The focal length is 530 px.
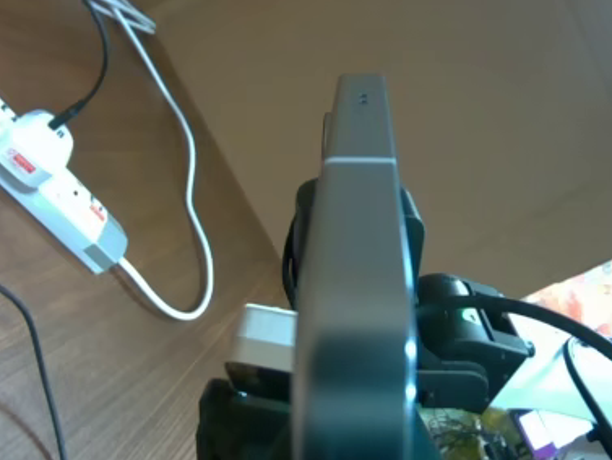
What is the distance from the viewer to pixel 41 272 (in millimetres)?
459

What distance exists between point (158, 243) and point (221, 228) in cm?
19.2

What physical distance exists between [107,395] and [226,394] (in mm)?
257

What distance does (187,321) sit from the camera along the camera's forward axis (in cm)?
62.4

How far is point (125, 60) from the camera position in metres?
0.802

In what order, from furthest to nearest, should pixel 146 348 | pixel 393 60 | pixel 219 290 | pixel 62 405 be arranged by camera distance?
pixel 393 60, pixel 219 290, pixel 146 348, pixel 62 405

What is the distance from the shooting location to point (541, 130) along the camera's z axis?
0.882 meters

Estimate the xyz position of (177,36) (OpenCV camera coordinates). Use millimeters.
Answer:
(-226, -344, 966)

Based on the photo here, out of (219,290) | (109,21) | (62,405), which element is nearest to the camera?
(62,405)

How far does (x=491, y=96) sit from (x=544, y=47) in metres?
0.115

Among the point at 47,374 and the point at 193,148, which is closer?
the point at 47,374

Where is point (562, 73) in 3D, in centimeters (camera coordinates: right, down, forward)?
(43.4, -26.3, 85.5)

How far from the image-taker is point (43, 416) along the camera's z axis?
39.4 cm

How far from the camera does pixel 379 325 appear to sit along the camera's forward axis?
0.176 feet

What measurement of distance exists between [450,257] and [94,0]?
70.4 cm

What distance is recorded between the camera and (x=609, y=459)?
15.90 inches

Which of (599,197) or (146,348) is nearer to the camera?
(146,348)

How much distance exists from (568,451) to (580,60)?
2.192ft

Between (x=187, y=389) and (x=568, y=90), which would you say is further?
(x=568, y=90)

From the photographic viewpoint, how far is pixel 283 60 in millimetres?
934

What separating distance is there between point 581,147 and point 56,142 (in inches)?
31.96

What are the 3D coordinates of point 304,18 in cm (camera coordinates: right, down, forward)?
(-0.1, -36.3, 91.3)

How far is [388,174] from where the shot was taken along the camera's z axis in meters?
0.079
